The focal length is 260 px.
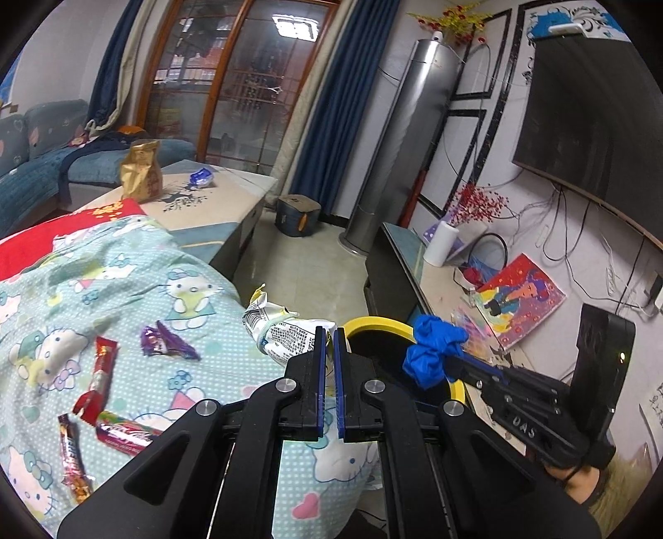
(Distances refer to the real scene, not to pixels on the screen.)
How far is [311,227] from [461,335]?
1791mm

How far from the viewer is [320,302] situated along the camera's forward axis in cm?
134.0

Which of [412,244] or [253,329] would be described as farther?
[412,244]

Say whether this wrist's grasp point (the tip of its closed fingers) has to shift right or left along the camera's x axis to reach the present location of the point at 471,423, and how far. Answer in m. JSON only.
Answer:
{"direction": "right", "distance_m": 0.042}

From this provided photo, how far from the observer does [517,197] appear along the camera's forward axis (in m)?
0.871

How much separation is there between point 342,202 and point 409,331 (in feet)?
6.000

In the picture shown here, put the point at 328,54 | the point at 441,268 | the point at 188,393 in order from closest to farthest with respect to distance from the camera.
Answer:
1. the point at 188,393
2. the point at 441,268
3. the point at 328,54

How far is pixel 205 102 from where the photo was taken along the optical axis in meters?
1.803

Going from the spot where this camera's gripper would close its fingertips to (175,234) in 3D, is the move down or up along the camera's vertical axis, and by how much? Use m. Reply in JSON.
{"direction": "up", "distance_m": 0.156}

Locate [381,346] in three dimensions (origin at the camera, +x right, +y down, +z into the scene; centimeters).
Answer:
(11.1, 16.0, 52.7)

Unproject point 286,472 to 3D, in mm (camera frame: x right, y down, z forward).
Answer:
(-39, 182, 177)

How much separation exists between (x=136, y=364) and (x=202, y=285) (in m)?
0.156

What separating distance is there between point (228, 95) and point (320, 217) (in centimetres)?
149.2

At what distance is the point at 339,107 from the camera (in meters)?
1.631

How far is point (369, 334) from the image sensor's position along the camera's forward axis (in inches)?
19.83

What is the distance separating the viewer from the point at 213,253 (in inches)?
26.90

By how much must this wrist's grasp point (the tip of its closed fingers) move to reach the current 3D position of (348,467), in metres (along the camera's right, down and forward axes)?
(0.019, 0.160, 0.069)

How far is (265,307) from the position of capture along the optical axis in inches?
6.73

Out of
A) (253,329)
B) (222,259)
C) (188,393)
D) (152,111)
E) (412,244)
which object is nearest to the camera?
(253,329)

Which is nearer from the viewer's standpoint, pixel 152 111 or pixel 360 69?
pixel 360 69

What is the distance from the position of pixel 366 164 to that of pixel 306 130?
588 millimetres

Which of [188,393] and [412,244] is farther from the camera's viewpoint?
[412,244]

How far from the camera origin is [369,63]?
4.778 feet

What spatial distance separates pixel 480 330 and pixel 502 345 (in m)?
0.132

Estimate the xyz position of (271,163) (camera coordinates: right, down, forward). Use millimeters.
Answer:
(-540, -1013, 2182)

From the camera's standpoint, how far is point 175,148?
1.541 m

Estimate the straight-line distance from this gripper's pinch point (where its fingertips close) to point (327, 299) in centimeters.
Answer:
126.1
